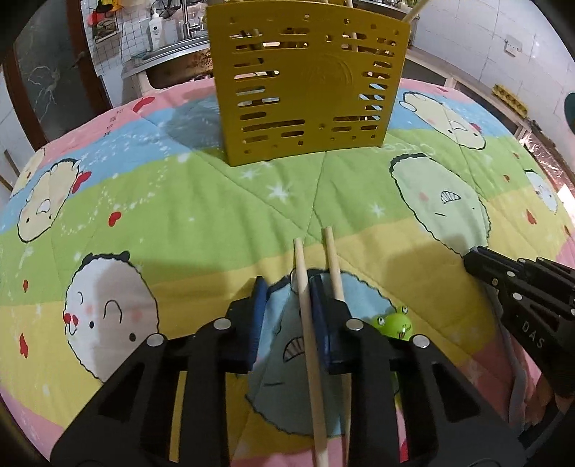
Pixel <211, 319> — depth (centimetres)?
11.0cm

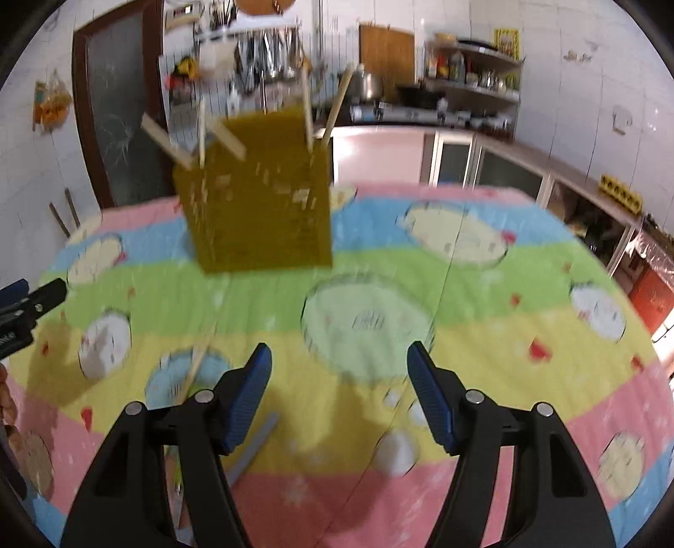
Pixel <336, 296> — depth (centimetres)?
24.4cm

